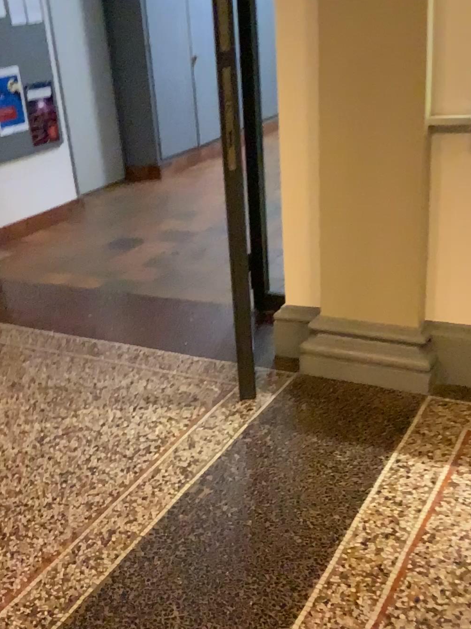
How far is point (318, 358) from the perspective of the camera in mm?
3060

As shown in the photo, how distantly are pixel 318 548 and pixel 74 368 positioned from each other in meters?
1.62

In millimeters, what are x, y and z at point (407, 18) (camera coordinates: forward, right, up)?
(2519, 556, 961)

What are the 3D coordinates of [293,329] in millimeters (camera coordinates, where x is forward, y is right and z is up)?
(3133, 242, -64)

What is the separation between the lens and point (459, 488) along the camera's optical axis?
2293 millimetres

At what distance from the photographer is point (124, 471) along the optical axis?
2513 mm

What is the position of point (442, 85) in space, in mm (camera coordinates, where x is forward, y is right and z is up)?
(2597, 692, 766)

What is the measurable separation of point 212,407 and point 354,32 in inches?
56.1

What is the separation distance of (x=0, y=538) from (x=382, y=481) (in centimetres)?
119

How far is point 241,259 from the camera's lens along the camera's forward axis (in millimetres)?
3106

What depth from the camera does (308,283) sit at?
306cm

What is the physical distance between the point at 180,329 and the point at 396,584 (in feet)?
6.40

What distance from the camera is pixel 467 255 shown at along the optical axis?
2771 millimetres

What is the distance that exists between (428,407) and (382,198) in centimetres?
78

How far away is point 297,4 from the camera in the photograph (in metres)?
2.64

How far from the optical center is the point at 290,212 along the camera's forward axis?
3.02 meters

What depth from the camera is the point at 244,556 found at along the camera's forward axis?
2073 mm

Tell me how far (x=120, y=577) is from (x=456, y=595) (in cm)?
88
